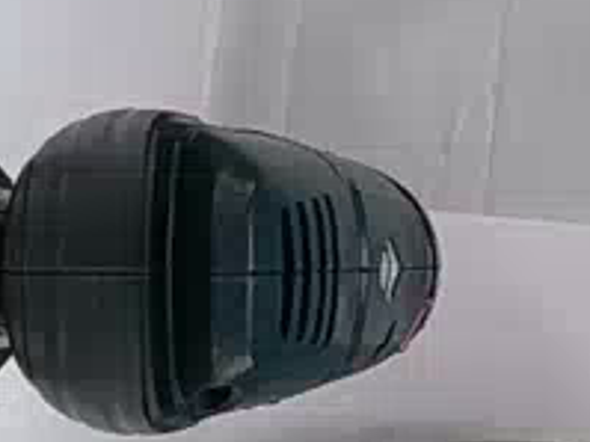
What's the range from the camera to the spot at <443, 229>? Give it in inches. A rough figure will do. Spell it out.
Answer: Thirteen inches
Is it the spot at <555, 167> or the spot at <422, 336> that's farther from the camera?
Answer: The spot at <555, 167>
What depth would a depth sensor at the camera report for the spot at <182, 81>? Give it in inches. A rough figure will do. Spell it out.
Answer: Thirty-one inches
Need to know the nearer one: the spot at <25, 93> or the spot at <220, 99>.
Answer: The spot at <25, 93>
If you stretched a string from the spot at <422, 336> straight to the spot at <182, 81>, how long would it be? Give it in inches. A rough figure will do. Spell it out.
Answer: Twenty-one inches
How far is the spot at <220, 99> to the spot at <443, 229>? Give it in inches. A rough figure will do. Spell it out.
Answer: Twenty-five inches
